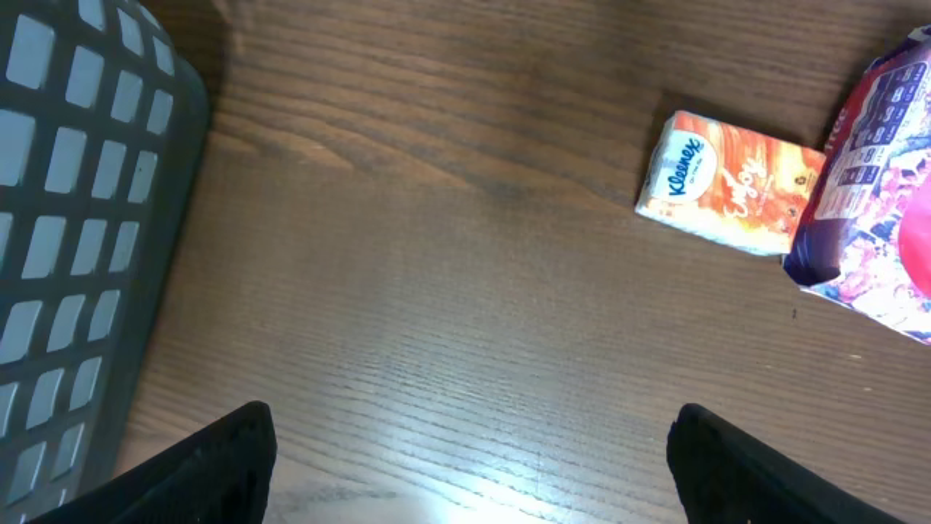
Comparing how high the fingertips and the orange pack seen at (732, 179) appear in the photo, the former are lower.
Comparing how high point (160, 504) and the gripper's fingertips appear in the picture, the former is lower.
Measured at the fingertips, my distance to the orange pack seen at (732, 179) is 20.0 centimeters.
